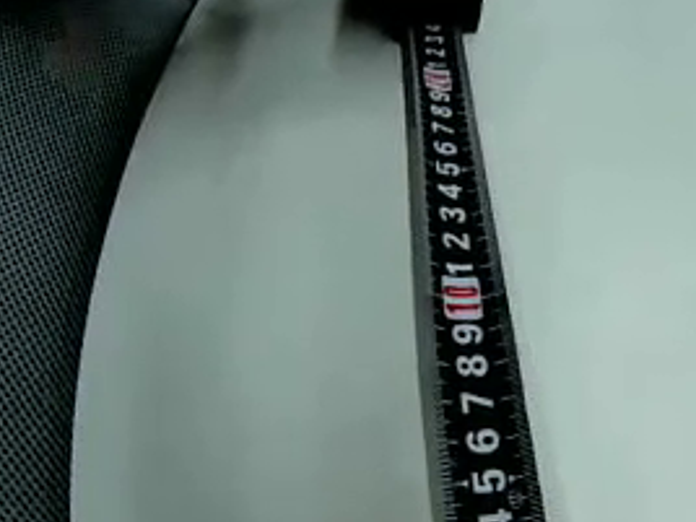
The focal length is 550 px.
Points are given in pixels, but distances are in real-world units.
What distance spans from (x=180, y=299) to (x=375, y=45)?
0.130 metres

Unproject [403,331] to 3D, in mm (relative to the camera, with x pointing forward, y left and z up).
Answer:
(154, -16, -20)

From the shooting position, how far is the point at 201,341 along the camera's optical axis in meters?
0.175

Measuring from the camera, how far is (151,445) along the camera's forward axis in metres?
0.163

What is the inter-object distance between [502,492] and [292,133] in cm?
15.5

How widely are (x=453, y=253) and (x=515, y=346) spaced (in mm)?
31

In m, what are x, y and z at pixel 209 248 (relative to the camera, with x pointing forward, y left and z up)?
(0.194, 0.050, 0.006)

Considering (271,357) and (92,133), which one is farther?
(92,133)

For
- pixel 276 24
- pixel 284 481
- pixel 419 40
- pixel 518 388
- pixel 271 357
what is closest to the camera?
pixel 518 388

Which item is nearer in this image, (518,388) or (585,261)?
(518,388)

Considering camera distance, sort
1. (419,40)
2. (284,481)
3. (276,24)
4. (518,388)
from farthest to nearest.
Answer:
(276,24) → (419,40) → (284,481) → (518,388)

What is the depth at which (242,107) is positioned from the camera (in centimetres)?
23.1

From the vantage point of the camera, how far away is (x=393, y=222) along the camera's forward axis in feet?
0.574

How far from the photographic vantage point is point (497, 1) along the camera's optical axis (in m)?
0.227

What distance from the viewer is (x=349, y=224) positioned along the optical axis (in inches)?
7.07

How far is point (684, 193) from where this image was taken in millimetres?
152

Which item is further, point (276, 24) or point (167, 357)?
point (276, 24)

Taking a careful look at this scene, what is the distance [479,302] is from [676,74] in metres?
0.133

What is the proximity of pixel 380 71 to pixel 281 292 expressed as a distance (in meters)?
0.101

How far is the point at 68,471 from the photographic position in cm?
17.0

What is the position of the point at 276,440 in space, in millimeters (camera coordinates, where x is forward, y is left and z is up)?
(150, 22, -49)

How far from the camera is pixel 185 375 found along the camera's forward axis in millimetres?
171

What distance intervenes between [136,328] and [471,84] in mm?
148
